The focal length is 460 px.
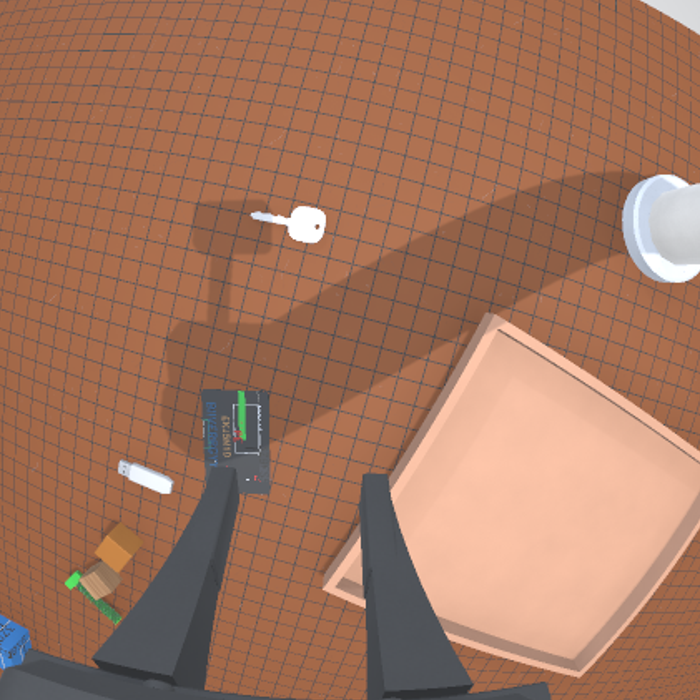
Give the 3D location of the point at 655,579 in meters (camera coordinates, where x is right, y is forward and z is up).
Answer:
(0.303, 0.346, -0.223)

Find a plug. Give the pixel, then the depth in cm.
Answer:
[147,478], 34.8 cm

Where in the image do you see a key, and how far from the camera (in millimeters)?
(300, 223), 326 millimeters

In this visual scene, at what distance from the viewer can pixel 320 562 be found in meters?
0.36

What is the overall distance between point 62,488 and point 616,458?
0.50 metres

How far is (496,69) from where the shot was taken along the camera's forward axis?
31.1cm

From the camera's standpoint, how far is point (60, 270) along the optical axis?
1.097 ft

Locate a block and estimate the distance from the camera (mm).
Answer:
(118,547), 335 mm

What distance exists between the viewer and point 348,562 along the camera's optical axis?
33.8 cm

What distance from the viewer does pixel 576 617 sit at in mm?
369

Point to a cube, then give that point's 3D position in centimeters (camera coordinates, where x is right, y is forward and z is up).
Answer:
(100, 581), at (-22.4, 34.4, -21.4)

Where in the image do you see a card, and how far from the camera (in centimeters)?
(238, 436), 34.9 centimeters

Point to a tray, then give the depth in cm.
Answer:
[539,506], 35.3 cm

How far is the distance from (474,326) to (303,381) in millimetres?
135

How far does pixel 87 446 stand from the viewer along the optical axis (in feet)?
1.16

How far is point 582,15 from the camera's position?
0.989 feet

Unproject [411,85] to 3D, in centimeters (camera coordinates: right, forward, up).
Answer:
(5.0, 31.5, 20.3)

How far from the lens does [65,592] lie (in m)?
0.38
